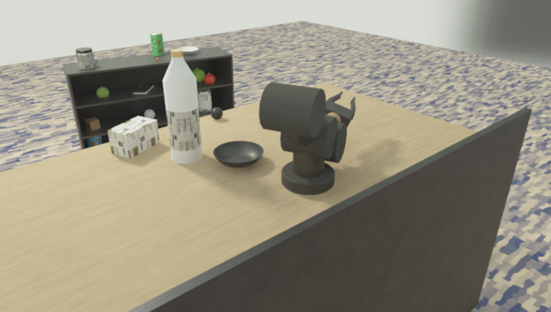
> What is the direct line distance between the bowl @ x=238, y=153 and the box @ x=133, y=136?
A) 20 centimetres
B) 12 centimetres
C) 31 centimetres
C
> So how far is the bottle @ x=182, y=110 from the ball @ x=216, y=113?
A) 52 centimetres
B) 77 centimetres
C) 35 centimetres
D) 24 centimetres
C
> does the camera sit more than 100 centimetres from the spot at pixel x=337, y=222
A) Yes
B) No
B
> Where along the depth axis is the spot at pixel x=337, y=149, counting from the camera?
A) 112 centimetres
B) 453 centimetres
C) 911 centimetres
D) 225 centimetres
A
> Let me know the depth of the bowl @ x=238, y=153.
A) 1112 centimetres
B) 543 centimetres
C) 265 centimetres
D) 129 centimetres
D
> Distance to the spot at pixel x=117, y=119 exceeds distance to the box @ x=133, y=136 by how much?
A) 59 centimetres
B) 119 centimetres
B
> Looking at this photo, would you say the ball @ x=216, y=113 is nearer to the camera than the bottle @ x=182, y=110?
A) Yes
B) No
B
